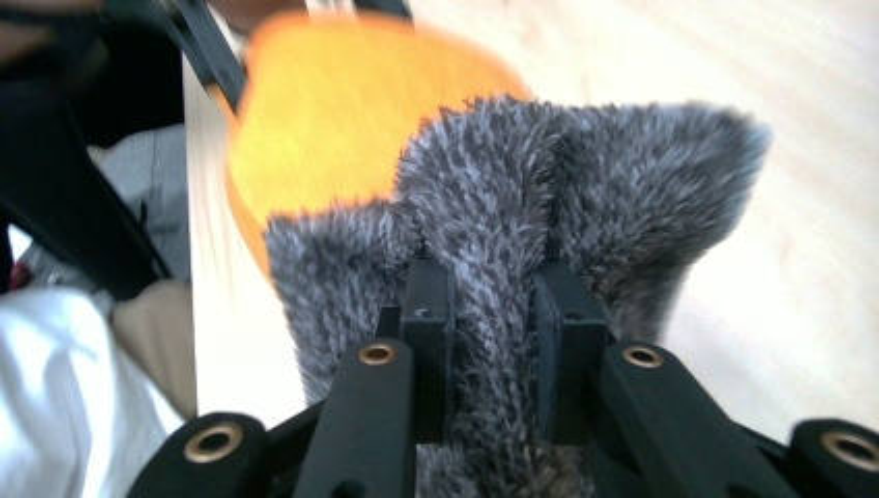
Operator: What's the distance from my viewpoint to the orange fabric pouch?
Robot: 0.140 m
